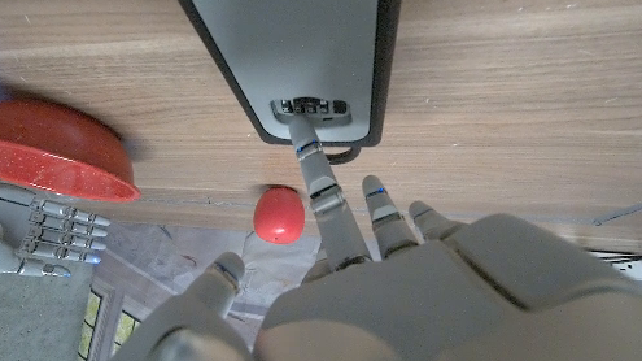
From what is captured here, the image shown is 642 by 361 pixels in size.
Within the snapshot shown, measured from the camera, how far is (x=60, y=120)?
250 millimetres

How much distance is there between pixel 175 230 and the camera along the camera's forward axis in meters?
0.830

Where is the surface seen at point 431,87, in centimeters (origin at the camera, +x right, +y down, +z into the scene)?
(7.4, -5.7, 20.0)

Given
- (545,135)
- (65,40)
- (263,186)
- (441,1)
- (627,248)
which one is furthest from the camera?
(627,248)

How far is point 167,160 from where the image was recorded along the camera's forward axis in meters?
0.374

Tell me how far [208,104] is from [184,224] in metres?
0.633

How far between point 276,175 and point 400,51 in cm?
24.3

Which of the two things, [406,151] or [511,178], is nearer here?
[406,151]

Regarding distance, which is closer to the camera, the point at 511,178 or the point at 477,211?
the point at 511,178

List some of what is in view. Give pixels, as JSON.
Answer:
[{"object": "combination lock", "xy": [310, 107]}]

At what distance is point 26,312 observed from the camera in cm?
78.3

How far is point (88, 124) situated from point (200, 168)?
132 millimetres

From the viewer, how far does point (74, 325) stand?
90.5 centimetres

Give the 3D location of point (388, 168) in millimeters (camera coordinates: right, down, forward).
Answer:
(75, -12, 324)

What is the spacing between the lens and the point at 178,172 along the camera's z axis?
0.409 meters

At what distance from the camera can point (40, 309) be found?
81.8cm

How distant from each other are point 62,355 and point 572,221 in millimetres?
1347

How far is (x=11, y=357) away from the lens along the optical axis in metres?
0.750
